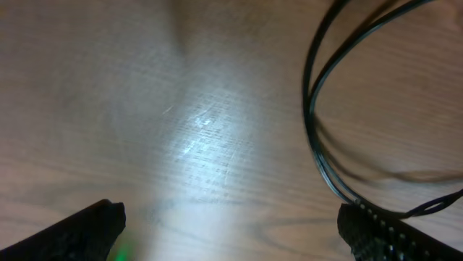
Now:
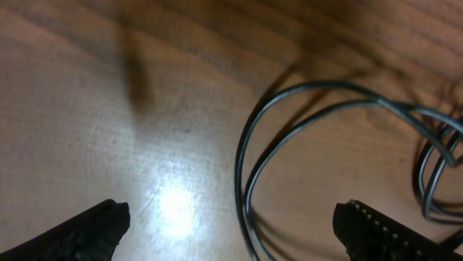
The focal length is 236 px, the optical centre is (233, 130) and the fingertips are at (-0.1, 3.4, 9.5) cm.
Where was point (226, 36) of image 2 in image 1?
out of view
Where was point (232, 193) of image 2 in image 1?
[299, 95]
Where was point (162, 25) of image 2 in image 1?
out of view
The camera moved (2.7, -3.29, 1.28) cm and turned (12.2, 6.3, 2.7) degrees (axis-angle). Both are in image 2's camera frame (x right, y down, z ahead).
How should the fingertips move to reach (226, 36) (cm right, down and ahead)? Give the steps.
In image 1: out of view, so can't triangulate
Depth ≈ 12.3 cm
Right of the camera = (x − centre x) × depth ÷ focal length = (226 − 233) × 12.3 ÷ 236 = -0.4 cm
Down from the camera = (y − centre y) × depth ÷ focal length = (36 − 130) × 12.3 ÷ 236 = -4.9 cm
From the fingertips = (right, down, depth) − fingertips = (-0.4, -4.9, 12.3) − (-0.1, 3.4, 9.5) = (-0.3, -8.3, 2.8) cm
Between the fingers? no
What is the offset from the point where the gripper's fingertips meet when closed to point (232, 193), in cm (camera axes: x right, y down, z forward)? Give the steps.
In image 1: (299, 95)
Lens distortion: small
Corrected for the turn = (299, 95) rotated by (-12.2, -6.3, -2.7) degrees = (271, 143)
Disparity in y = 143 − 193 = -50 px
Pixels from centre = 143 − 130 = 13 px
Depth = (focal length × move down − pixels from centre × move ahead) ÷ disparity = (236 × (-3.29) − 13 × 1.28) ÷ (-50) = (-776.44 − 16.64) ÷ (-50) = -793.08 ÷ (-50) = 15.9 cm
Right of the camera = (x − centre x) × depth ÷ focal length = (232 − 233) × 15.9 ÷ 236 = -0.1 cm
Down from the camera = (y − centre y) × depth ÷ focal length = (193 − 130) × 15.9 ÷ 236 = 4.2 cm
From the fingertips = (right, down, depth) − fingertips = (-0.1, 4.2, 15.9) − (-0.1, 3.4, 9.5) = (0.0, 0.8, 6.4) cm
Between the fingers? no
